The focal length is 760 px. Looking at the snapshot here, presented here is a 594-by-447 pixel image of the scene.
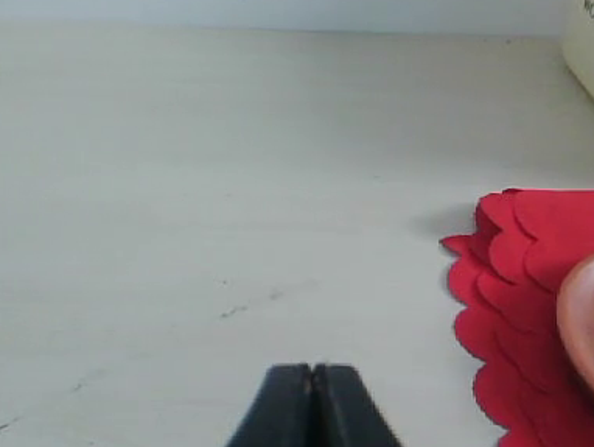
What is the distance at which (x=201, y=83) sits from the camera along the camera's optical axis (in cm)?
58.4

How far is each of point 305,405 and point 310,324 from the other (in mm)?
275

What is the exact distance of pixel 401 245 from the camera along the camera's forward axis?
0.424 metres

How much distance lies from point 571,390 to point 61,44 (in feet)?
1.599

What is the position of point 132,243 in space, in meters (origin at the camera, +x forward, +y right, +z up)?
(0.421, -0.090, -0.011)

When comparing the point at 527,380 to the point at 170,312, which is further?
the point at 170,312

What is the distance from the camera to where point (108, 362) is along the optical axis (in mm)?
351

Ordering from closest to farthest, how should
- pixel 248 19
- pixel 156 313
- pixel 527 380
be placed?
pixel 527 380 → pixel 156 313 → pixel 248 19

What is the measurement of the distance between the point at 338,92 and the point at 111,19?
231mm

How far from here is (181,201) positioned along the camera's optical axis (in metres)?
0.454

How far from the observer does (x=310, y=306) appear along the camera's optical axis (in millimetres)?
384

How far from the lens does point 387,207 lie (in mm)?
453

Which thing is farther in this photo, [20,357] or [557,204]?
[557,204]

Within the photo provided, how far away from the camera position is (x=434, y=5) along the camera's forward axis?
66.4 cm

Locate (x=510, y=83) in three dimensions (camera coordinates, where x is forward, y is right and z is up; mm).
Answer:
(597, 167, 110)

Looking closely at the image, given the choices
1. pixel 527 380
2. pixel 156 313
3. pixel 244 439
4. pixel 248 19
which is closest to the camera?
pixel 244 439

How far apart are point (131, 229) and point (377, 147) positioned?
177 mm

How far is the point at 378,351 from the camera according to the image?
359 millimetres

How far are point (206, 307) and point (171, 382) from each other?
0.050 metres

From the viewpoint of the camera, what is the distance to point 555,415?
327 mm

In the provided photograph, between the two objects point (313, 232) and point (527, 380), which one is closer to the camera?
point (527, 380)

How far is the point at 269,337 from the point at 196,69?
304 millimetres

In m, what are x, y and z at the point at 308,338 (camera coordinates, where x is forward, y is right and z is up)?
(0.366, 0.006, -0.055)
